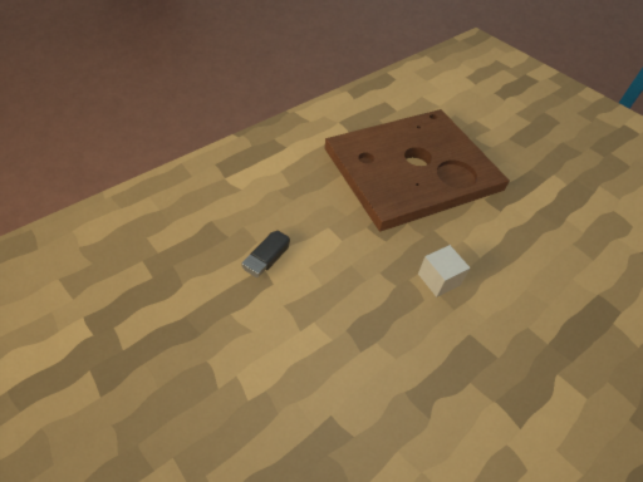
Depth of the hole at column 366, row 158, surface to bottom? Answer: 0.8cm
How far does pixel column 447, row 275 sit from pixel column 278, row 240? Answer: 16.0cm
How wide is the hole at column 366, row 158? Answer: 1.9cm
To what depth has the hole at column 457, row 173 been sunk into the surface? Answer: 0.7cm
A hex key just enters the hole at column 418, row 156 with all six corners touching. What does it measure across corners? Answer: 3.2cm
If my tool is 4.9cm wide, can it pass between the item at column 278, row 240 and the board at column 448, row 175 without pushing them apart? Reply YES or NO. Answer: YES
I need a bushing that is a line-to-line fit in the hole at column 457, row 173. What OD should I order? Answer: 4.5cm
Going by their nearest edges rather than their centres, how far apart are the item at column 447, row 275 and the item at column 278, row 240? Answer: 12.8cm
